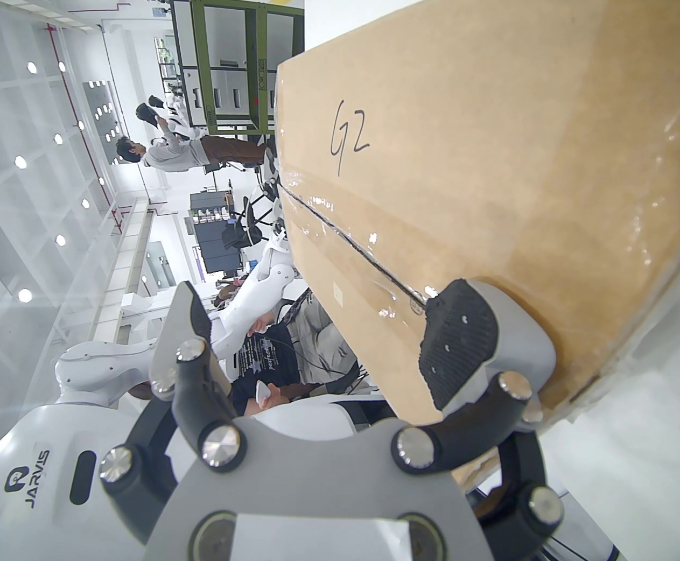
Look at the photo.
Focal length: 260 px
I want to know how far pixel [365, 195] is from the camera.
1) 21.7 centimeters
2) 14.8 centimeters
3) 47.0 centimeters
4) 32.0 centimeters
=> 2
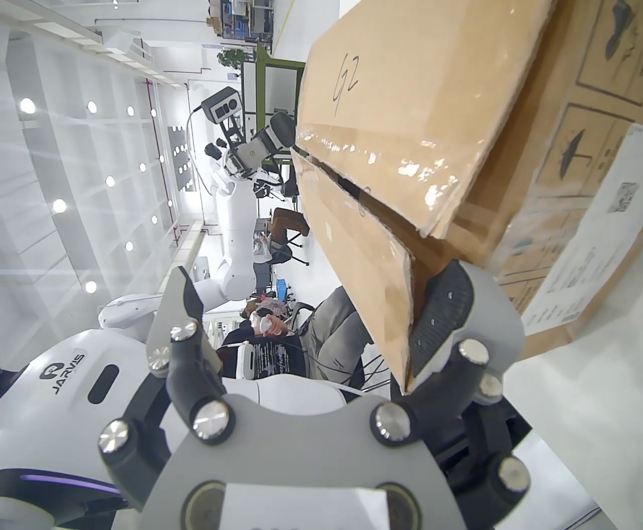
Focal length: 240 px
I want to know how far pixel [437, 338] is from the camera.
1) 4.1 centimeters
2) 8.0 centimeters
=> 2
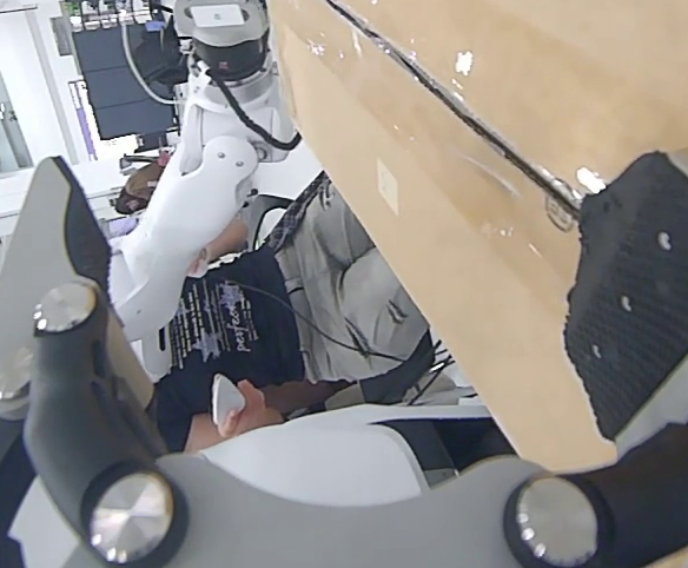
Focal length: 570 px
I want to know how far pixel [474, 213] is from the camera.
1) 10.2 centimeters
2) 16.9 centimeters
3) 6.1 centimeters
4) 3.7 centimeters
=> 2
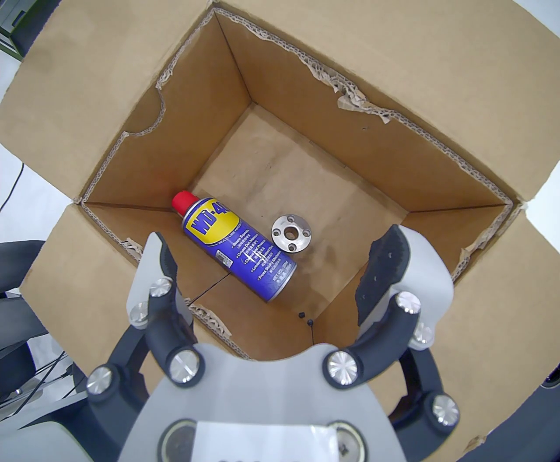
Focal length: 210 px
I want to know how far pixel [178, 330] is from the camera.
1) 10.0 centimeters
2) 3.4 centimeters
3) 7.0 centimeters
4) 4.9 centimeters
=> 3
